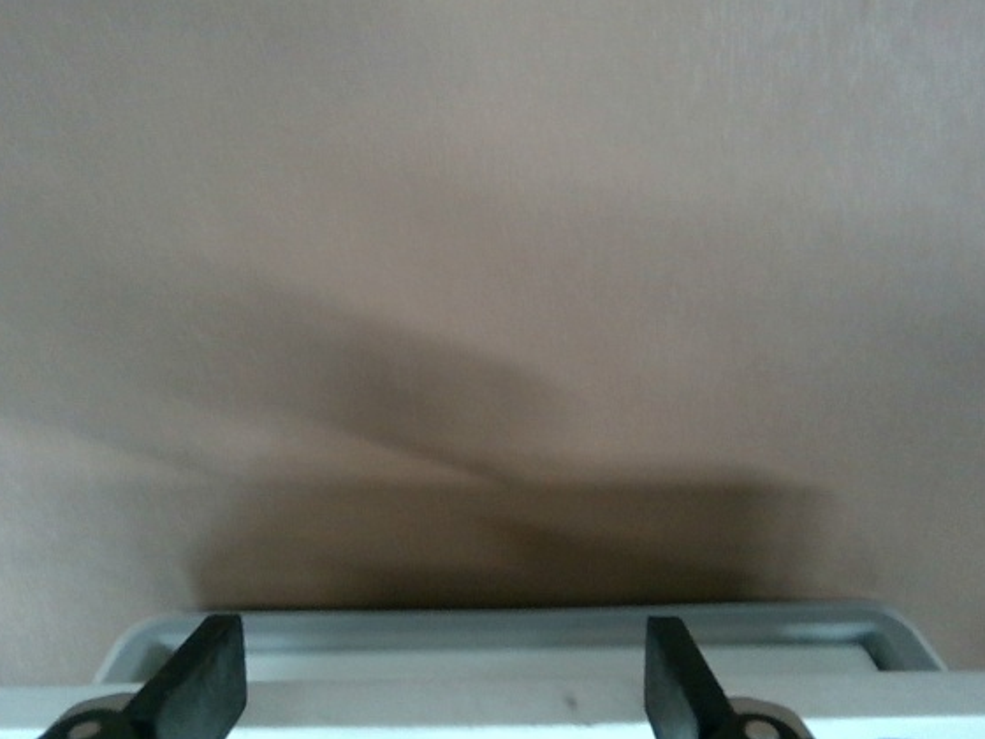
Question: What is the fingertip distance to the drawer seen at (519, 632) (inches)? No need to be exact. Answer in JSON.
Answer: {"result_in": 3}

